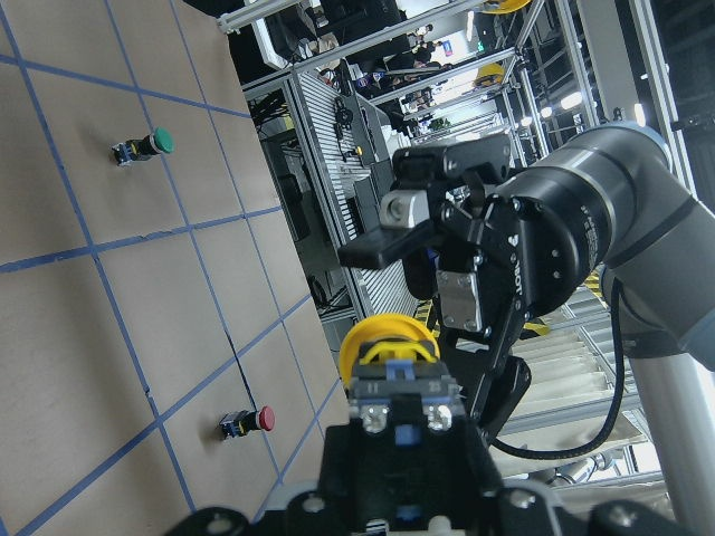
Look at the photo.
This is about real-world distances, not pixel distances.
What is the Euclidean distance between the spot at pixel (111, 123) and the spot at pixel (552, 266)?
Answer:
My estimate is 710 mm.
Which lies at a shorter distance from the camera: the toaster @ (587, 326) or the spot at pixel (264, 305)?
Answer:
I don't see any toaster in this image.
Find a button. Give the pixel, then the depth in mm.
Answer:
(266, 419), 802 mm
